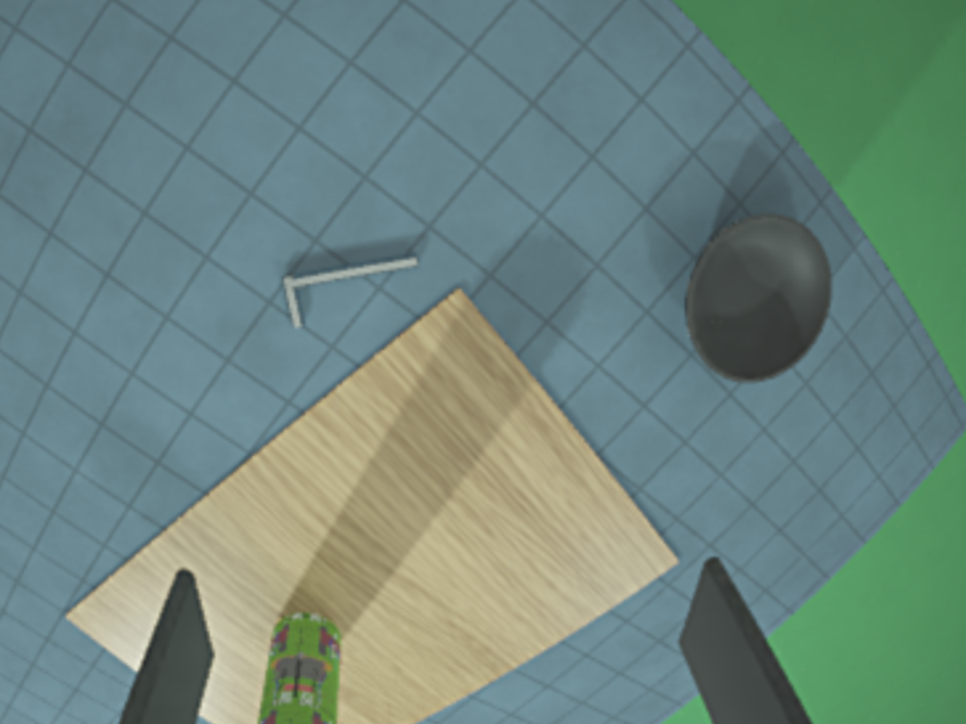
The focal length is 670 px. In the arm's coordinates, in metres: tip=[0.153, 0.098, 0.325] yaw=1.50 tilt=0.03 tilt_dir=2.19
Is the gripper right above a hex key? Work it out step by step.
Hex key: at (338, 274)
Spot straight below the gripper: (400, 248)
Error right in the image ≈ -0.035 m
Error up in the image ≈ -0.013 m
Image right, in the arm's axes = (cos(yaw), sin(yaw)) = (cos(1.50), sin(1.50)) = (0.071, 0.997)
Image up, in the arm's axes = (-sin(yaw), cos(yaw)) = (-0.997, 0.071)
Move = error right * image right + error up * image up = -0.035 * (0.071, 0.997) + (-0.013) * (-0.997, 0.071) = (0.010, -0.036) m
Goal = tip + move = (0.153, 0.098) + (0.010, -0.036) = (0.163, 0.062) m
Distance to move = sqrt(0.010^2 + (-0.036)^2) = 0.037 m
Lined up (within 0.02 m)? 0.037 >= 0.02, so no
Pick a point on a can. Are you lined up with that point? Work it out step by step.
Can: at (298, 706)
Spot straight below the gripper: (400, 248)
Error right in the image ≈ -0.069 m
Error up in the image ≈ -0.262 m
Image right, in the arm's axes = (cos(yaw), sin(yaw)) = (cos(1.50), sin(1.50)) = (0.071, 0.997)
Image up, in the arm's axes = (-sin(yaw), cos(yaw)) = (-0.997, 0.071)
Move = error right * image right + error up * image up = -0.069 * (0.071, 0.997) + (-0.262) * (-0.997, 0.071) = (0.256, -0.087) m
Goal = tip + move = (0.153, 0.098) + (0.256, -0.087) = (0.409, 0.011) m
Distance to move = sqrt(0.256^2 + (-0.087)^2) = 0.270 m
Lined up (within 0.02 m)? 0.270 >= 0.02, so no
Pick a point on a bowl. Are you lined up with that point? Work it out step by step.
Bowl: at (757, 298)
Spot straight below the gripper: (400, 248)
Error right in the image ≈ 0.230 m
Error up in the image ≈ -0.026 m
Image right, in the arm's axes = (cos(yaw), sin(yaw)) = (cos(1.50), sin(1.50)) = (0.071, 0.997)
Image up, in the arm's axes = (-sin(yaw), cos(yaw)) = (-0.997, 0.071)
Move = error right * image right + error up * image up = 0.230 * (0.071, 0.997) + (-0.026) * (-0.997, 0.071) = (0.042, 0.227) m
Goal = tip + move = (0.153, 0.098) + (0.042, 0.227) = (0.195, 0.325) m
Distance to move = sqrt(0.042^2 + 0.227^2) = 0.231 m
Lined up (within 0.02 m)? 0.231 >= 0.02, so no
